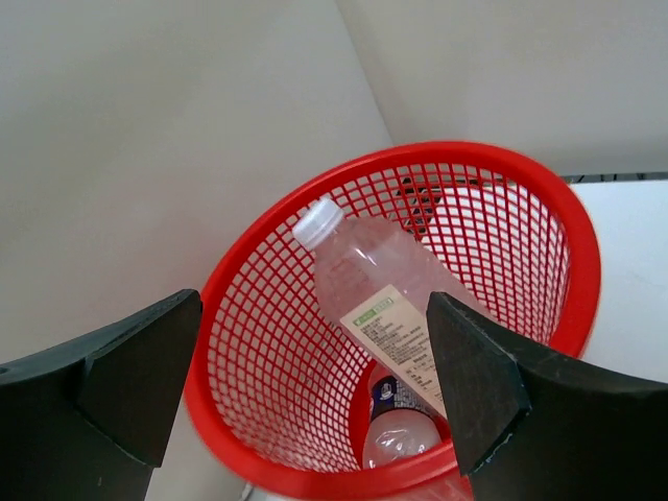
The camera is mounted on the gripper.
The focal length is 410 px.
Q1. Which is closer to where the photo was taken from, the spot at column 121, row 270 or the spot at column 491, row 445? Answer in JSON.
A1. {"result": "spot at column 491, row 445"}

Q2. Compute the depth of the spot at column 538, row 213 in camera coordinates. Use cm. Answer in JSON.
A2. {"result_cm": 25.4}

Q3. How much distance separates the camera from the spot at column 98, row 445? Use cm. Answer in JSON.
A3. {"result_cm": 8.7}

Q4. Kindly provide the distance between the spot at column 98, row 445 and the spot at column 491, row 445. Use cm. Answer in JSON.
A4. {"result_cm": 8.5}

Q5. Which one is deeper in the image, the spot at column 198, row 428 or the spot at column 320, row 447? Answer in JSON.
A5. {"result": "spot at column 320, row 447"}

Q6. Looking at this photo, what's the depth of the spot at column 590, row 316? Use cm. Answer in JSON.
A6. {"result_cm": 16.8}

